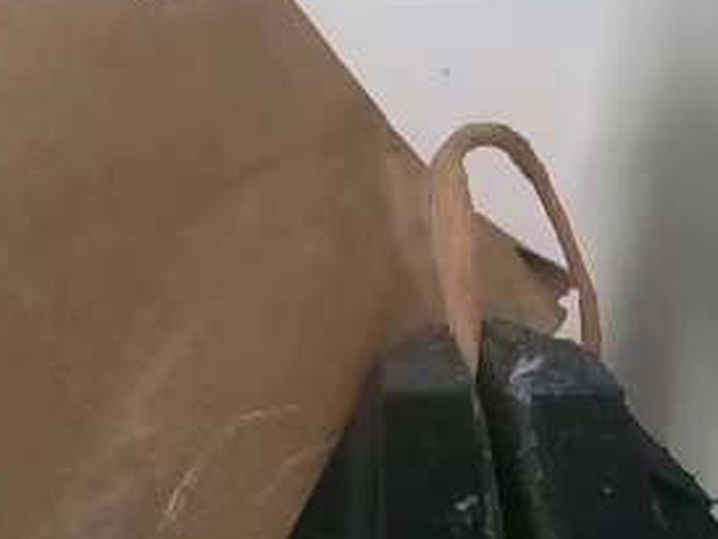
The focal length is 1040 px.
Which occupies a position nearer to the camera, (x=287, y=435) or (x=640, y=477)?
(x=640, y=477)

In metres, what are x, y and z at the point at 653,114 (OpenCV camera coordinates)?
(0.079, -0.042, 0.279)

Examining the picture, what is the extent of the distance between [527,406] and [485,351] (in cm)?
1.2

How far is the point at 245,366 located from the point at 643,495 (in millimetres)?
47

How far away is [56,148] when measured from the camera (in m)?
0.105

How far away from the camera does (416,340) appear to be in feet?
0.280

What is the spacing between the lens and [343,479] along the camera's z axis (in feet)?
0.233

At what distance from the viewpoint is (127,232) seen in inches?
4.16

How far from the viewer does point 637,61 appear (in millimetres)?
295

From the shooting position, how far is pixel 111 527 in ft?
0.295

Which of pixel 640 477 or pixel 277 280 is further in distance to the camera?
pixel 277 280

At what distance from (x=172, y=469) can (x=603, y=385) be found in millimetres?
40

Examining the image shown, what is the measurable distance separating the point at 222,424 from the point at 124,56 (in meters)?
0.042

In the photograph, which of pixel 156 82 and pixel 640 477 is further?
pixel 156 82

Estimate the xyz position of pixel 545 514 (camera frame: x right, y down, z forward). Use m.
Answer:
(0.012, 0.015, 0.065)

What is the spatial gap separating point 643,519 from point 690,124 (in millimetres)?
230

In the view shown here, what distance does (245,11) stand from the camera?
0.410 ft

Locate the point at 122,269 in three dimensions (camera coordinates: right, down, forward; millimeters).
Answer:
(-23, 0, 104)

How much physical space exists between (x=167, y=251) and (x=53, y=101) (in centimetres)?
1.9

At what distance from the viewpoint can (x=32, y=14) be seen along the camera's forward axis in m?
0.108

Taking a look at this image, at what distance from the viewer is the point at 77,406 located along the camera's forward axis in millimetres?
95
